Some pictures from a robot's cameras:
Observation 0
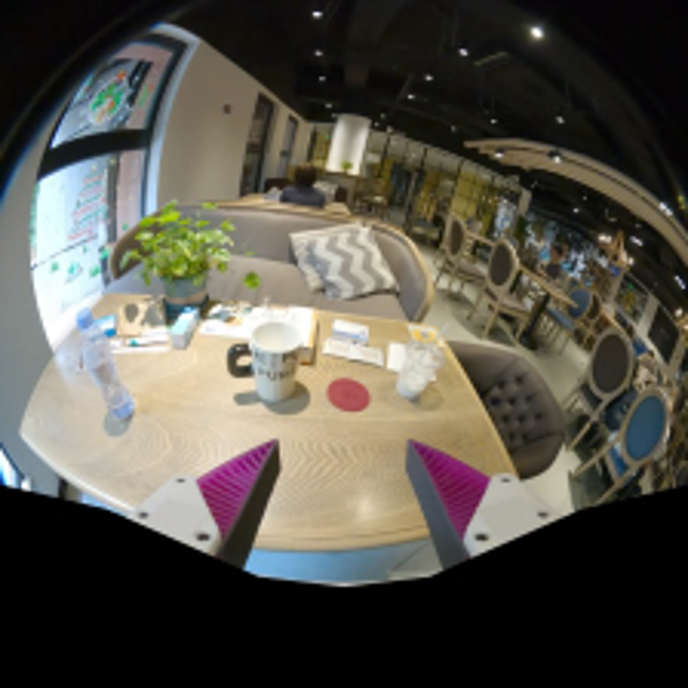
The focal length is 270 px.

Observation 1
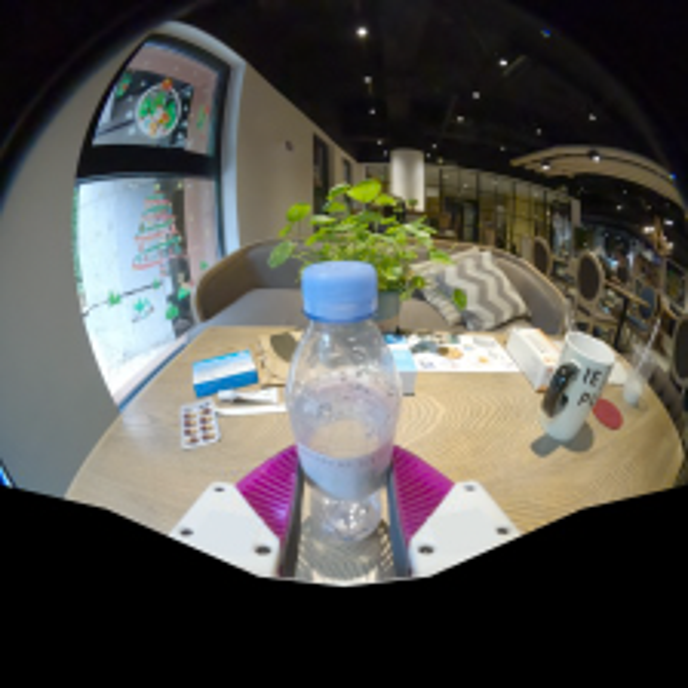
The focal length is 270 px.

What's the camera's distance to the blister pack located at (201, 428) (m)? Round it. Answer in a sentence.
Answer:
The depth is 0.30 m.
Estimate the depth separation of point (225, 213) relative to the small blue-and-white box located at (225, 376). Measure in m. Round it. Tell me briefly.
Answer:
Looks like 1.14 m.
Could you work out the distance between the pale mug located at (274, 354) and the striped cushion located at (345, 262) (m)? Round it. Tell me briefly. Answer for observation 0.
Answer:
Just about 1.04 m.
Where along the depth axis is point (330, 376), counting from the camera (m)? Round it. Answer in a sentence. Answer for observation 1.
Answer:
The camera is 0.09 m from point (330, 376).
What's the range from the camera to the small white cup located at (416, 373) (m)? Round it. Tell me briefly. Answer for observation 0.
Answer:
Depth: 0.53 m.
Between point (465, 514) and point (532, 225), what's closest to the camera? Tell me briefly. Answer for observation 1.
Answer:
point (465, 514)
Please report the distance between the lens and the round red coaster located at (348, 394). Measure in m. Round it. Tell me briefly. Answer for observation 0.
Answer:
Estimated at 0.54 m.
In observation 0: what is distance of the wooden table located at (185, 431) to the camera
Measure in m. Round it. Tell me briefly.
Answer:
0.38 m, roughly.
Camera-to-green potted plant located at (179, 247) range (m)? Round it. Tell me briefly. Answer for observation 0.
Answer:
Around 0.51 m.
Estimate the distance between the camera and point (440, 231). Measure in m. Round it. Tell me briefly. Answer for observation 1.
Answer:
4.81 m.
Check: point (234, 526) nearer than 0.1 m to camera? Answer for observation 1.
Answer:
Yes
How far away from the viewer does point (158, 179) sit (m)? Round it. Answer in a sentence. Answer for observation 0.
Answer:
That's 1.26 m.
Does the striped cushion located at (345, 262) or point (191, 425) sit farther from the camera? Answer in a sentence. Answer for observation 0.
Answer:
The striped cushion located at (345, 262) is farther.
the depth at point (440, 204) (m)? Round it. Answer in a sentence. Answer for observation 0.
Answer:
I'd estimate 5.41 m.
